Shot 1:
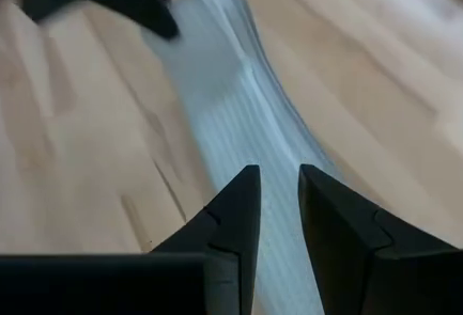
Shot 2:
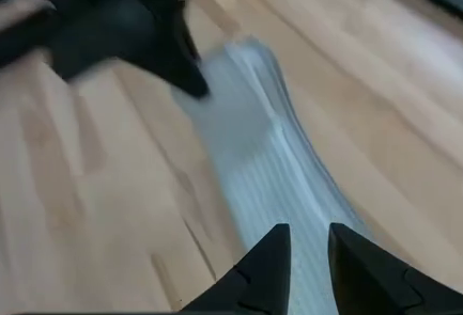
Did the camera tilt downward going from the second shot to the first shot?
yes

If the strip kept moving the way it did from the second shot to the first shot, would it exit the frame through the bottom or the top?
the top

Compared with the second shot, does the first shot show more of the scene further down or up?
down

